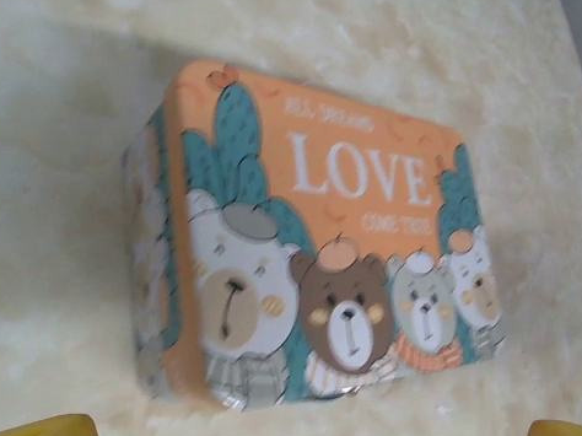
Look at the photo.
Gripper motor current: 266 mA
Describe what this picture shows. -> A rectangular orange box decorated with cartoon bears, green cactus-like plants and the word LOVE sits on a pale mottled surface, with yellow gripper tips at the bottom corners.
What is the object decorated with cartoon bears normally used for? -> Storing small items
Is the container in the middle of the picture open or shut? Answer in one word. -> Shut
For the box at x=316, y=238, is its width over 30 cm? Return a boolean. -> False
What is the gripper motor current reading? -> 266 mA
